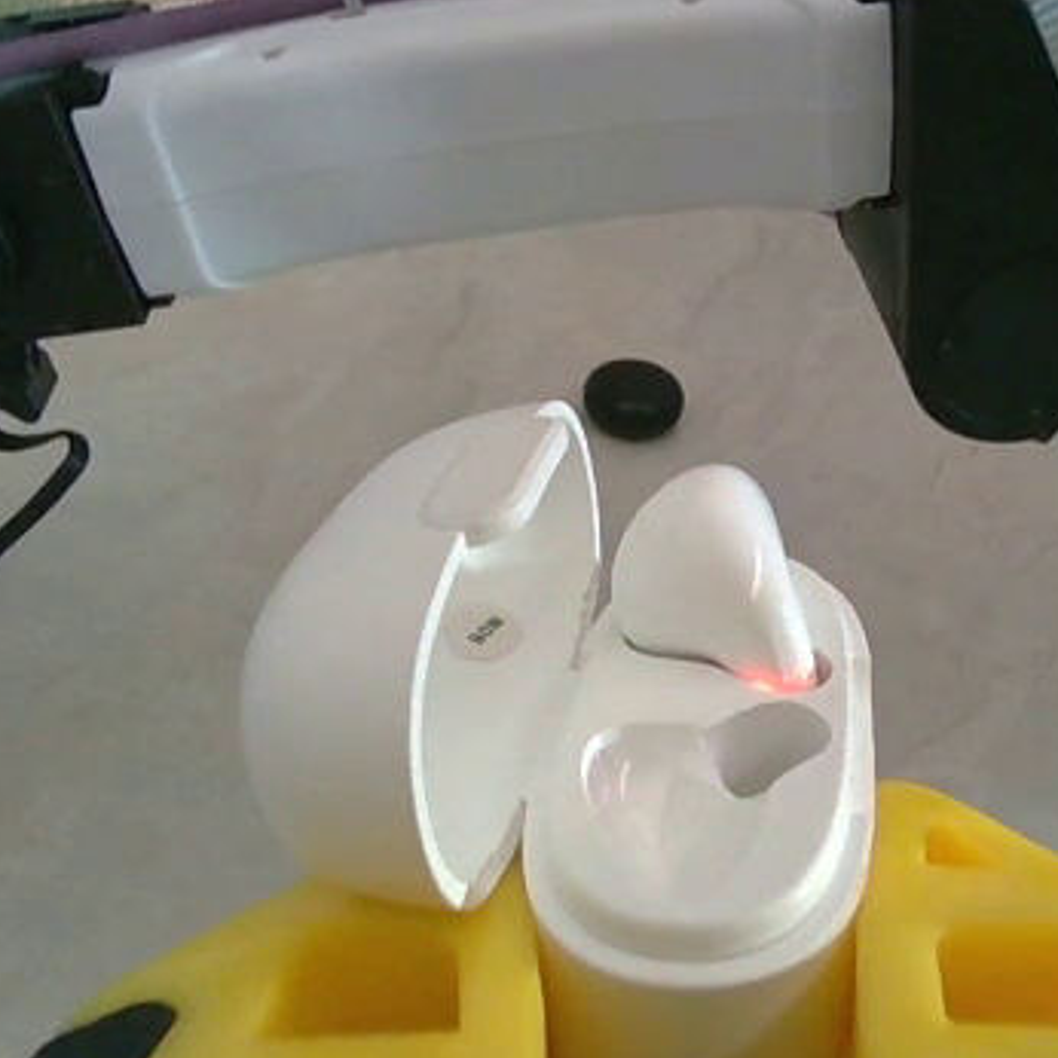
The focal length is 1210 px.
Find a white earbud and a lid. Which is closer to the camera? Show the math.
White earbud: pixel (704, 591), depth ≈ 8.6 cm
Lid: pixel (408, 686), depth ≈ 6.2 cm
Compare the depths: 6.2 < 8.6
Closer to the camera: lid
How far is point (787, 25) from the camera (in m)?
0.259
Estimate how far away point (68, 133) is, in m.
0.253
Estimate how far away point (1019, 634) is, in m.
0.509
